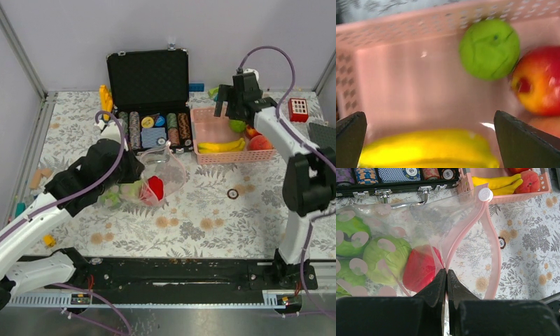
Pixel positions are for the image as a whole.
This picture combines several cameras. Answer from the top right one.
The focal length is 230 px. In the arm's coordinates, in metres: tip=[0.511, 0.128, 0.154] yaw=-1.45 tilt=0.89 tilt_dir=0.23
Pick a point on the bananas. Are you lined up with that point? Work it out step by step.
Bananas: pixel (427, 165)
Going straight down, the gripper lands at: (446, 103)
Offset right in the picture ≈ -0.021 m
Offset up in the picture ≈ -0.070 m
Picture right, in the arm's axes = (cos(yaw), sin(yaw)) = (cos(-1.45), sin(-1.45)) = (0.121, -0.993)
Picture up, in the arm's axes = (-sin(yaw), cos(yaw)) = (0.993, 0.121)
Move = offset right × picture right + offset up × picture up = -0.021 × (0.121, -0.993) + (-0.070) × (0.993, 0.121) = (-0.072, 0.012) m
New position = tip + move = (0.511, 0.128) + (-0.072, 0.012) = (0.439, 0.140) m
Length of the move = √((-0.072)² + 0.012²) = 0.073 m
Lined up (within 0.02 m)? 0.073 ≥ 0.02, so no
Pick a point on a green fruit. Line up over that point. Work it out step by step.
Green fruit: pixel (489, 48)
Going straight down, the gripper lands at: (446, 103)
Offset right in the picture ≈ 0.047 m
Offset up in the picture ≈ 0.059 m
Picture right, in the arm's axes = (cos(yaw), sin(yaw)) = (cos(-1.45), sin(-1.45)) = (0.121, -0.993)
Picture up, in the arm's axes = (-sin(yaw), cos(yaw)) = (0.993, 0.121)
Move = offset right × picture right + offset up × picture up = 0.047 × (0.121, -0.993) + 0.059 × (0.993, 0.121) = (0.064, -0.040) m
New position = tip + move = (0.511, 0.128) + (0.064, -0.040) = (0.575, 0.088) m
Length of the move = √(0.064² + (-0.040)²) = 0.075 m
Lined up already (within 0.02 m)? 0.075 ≥ 0.02, so no
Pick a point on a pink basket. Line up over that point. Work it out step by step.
Pink basket: pixel (458, 10)
Going straight down, the gripper lands at: (446, 103)
Offset right in the picture ≈ 0.018 m
Offset up in the picture ≈ 0.095 m
Picture right, in the arm's axes = (cos(yaw), sin(yaw)) = (cos(-1.45), sin(-1.45)) = (0.121, -0.993)
Picture up, in the arm's axes = (-sin(yaw), cos(yaw)) = (0.993, 0.121)
Move = offset right × picture right + offset up × picture up = 0.018 × (0.121, -0.993) + 0.095 × (0.993, 0.121) = (0.097, -0.006) m
New position = tip + move = (0.511, 0.128) + (0.097, -0.006) = (0.608, 0.122) m
Length of the move = √(0.097² + (-0.006)²) = 0.097 m
Lined up already (within 0.02 m)? 0.097 ≥ 0.02, so no
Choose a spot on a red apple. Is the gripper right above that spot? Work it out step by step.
Red apple: pixel (551, 80)
Going straight down, the gripper lands at: (446, 103)
Offset right in the picture ≈ 0.103 m
Offset up in the picture ≈ 0.027 m
Picture right, in the arm's axes = (cos(yaw), sin(yaw)) = (cos(-1.45), sin(-1.45)) = (0.121, -0.993)
Picture up, in the arm's axes = (-sin(yaw), cos(yaw)) = (0.993, 0.121)
Move = offset right × picture right + offset up × picture up = 0.103 × (0.121, -0.993) + 0.027 × (0.993, 0.121) = (0.039, -0.099) m
New position = tip + move = (0.511, 0.128) + (0.039, -0.099) = (0.550, 0.029) m
Length of the move = √(0.039² + (-0.099)²) = 0.106 m
Lined up (within 0.02 m)? 0.106 ≥ 0.02, so no
